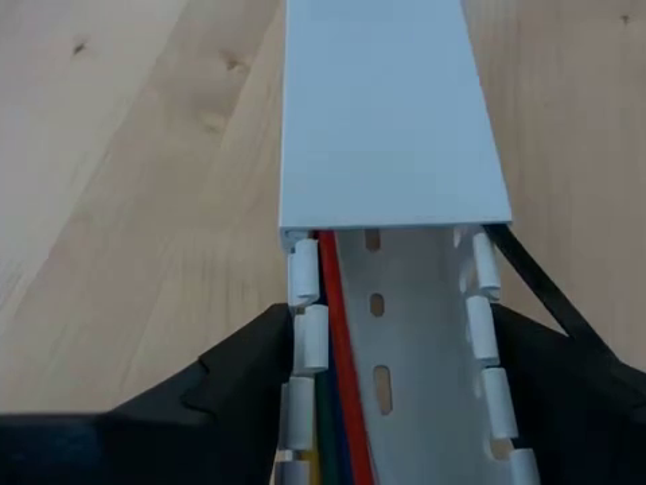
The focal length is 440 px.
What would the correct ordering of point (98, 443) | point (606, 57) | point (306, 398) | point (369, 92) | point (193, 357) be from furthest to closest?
point (606, 57) > point (193, 357) > point (369, 92) > point (306, 398) > point (98, 443)

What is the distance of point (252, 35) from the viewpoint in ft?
0.634

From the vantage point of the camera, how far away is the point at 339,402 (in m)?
0.089

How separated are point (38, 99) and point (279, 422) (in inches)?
6.75

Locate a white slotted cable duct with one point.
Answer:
(390, 310)

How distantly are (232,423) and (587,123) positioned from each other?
0.164 meters

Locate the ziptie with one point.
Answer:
(537, 282)

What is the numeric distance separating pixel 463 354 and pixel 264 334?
0.163 ft

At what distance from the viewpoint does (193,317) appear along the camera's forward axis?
0.449 ft

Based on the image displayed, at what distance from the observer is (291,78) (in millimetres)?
109

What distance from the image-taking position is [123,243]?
5.93 inches

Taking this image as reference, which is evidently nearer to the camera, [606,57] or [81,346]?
[81,346]

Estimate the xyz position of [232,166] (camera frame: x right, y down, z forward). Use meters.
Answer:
(-0.033, -0.028, 0.162)

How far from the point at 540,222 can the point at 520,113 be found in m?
0.048

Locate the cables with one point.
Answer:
(339, 364)

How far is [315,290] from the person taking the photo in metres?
0.091

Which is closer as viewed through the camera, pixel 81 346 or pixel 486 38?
pixel 81 346

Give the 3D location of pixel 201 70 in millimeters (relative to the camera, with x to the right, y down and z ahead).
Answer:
(-50, -72, 186)

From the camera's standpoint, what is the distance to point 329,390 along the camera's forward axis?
0.090 metres

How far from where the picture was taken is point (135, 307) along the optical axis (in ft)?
0.458
